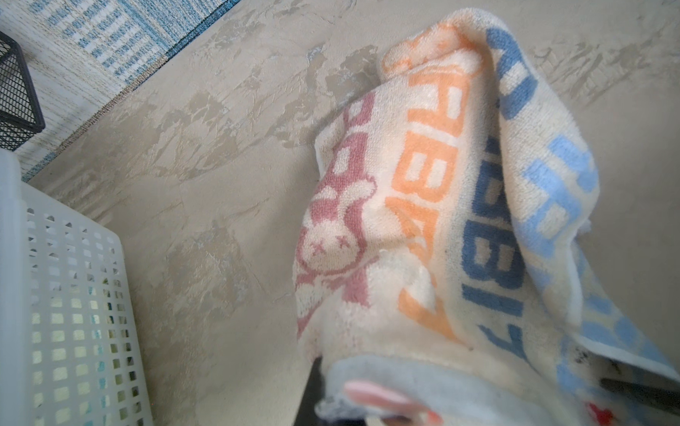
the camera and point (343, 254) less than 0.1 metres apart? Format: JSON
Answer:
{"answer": false}
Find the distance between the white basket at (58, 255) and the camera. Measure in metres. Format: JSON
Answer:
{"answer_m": 0.176}
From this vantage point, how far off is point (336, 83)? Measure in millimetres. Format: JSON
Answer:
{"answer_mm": 244}
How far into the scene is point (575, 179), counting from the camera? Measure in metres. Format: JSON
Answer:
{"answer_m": 0.136}
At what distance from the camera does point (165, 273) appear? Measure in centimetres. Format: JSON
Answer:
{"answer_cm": 23.7}
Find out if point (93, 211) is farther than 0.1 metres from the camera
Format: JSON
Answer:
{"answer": true}
